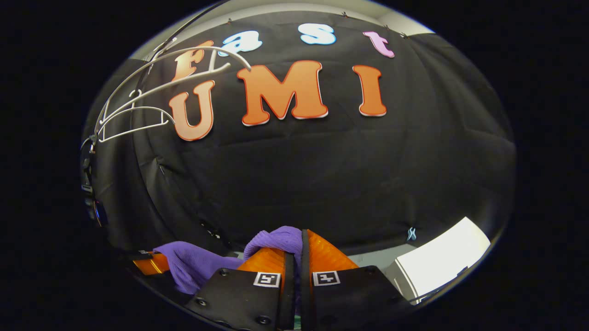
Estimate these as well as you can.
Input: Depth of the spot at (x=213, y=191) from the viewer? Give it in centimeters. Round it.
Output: The spot at (x=213, y=191) appears at a camera distance of 70 centimetres.
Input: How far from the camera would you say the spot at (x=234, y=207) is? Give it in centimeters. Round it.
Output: Along the camera's viewing axis, the spot at (x=234, y=207) is 74 centimetres out.
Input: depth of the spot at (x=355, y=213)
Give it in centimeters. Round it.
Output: Measured from the camera, the spot at (x=355, y=213) is 78 centimetres away.
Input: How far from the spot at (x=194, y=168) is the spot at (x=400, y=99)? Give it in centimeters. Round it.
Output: The segment joining the spot at (x=400, y=99) and the spot at (x=194, y=168) has a length of 119 centimetres.
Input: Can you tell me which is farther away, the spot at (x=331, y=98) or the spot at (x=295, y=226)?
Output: Between the spot at (x=295, y=226) and the spot at (x=331, y=98), the one that lies farther from the camera is the spot at (x=295, y=226).
